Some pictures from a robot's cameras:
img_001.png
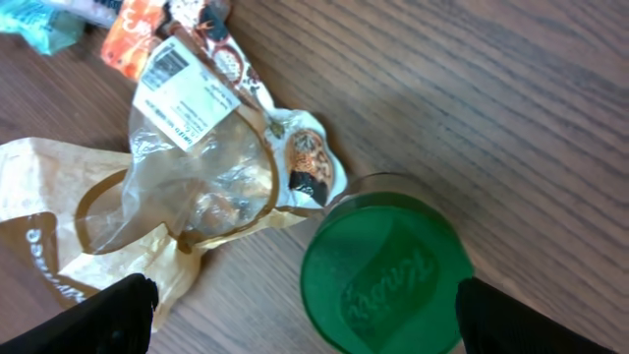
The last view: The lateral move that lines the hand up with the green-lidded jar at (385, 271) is 2.7 cm right.
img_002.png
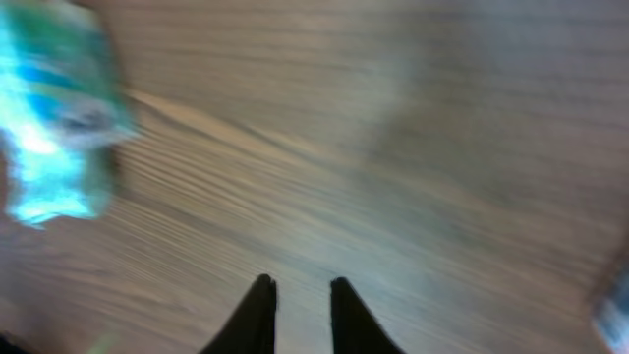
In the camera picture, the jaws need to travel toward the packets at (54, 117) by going up.
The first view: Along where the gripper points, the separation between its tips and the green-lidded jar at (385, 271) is 2.1 cm.
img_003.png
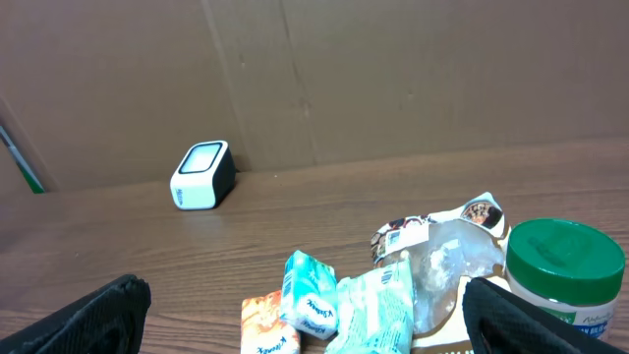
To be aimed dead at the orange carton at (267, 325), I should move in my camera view down.
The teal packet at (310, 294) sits 20.9 cm from the gripper's fingertips.
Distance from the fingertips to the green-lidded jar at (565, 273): 20.1 cm.
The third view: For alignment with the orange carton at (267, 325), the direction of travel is left.
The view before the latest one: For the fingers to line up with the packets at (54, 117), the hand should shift 12.9 cm left.
